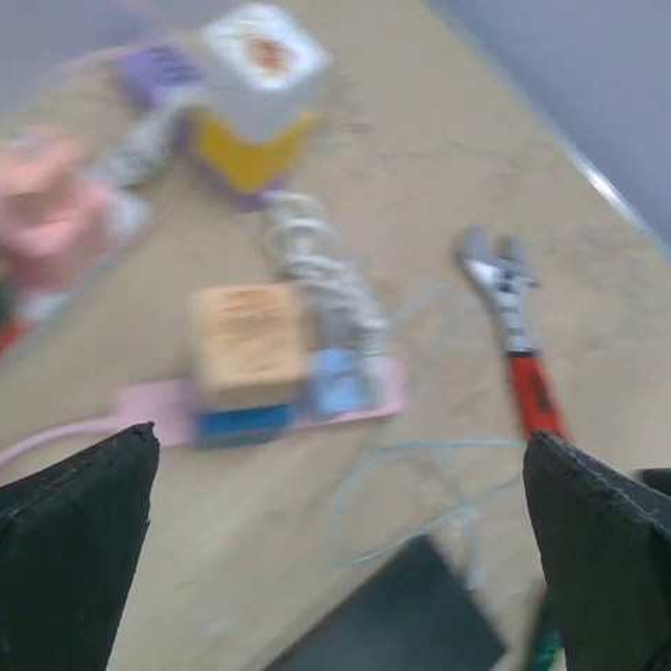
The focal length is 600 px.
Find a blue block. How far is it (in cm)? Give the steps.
Location: (336, 390)
Edges: (332, 350), (337, 414)
Apparent size = √((337 − 332)² + (414 − 350)²) = 64 px
True size ≈ 4.2 cm
Depth = focal length × true size / apparent size = 600 × 4.2 / 64 = 39.4 cm
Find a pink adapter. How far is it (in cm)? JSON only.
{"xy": [35, 203], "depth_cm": 32.6}
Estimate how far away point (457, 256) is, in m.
0.549
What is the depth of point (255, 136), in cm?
39.5
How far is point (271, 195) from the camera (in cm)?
49.2
